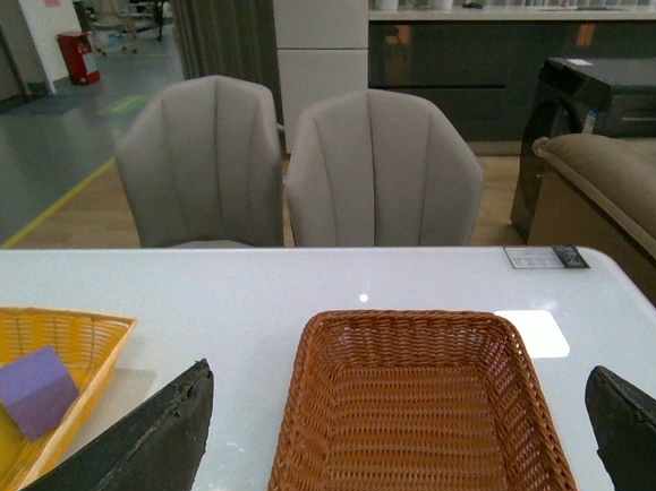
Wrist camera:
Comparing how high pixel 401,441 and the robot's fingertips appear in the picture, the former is lower.
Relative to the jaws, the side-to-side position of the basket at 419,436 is 5.1 centimeters to the right.
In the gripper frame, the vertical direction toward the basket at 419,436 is down.
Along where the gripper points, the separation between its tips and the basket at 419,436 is 25.2 centimeters.
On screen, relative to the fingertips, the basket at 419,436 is lower.
